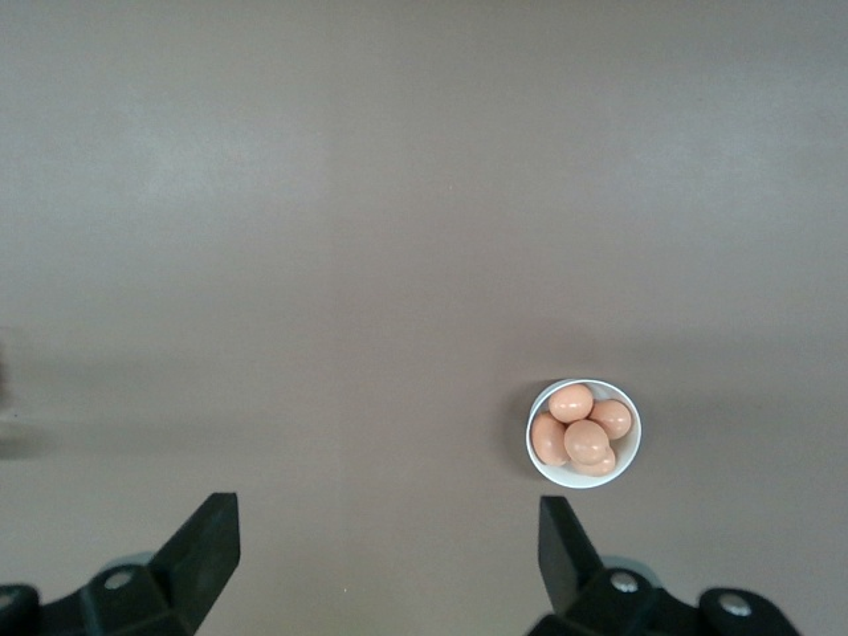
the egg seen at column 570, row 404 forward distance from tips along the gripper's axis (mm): 343
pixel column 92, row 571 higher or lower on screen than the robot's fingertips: lower
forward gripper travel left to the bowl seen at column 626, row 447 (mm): 353
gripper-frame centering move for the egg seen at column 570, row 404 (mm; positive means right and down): [157, 65]
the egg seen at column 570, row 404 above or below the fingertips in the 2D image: above
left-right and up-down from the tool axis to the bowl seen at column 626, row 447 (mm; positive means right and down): [220, 114]
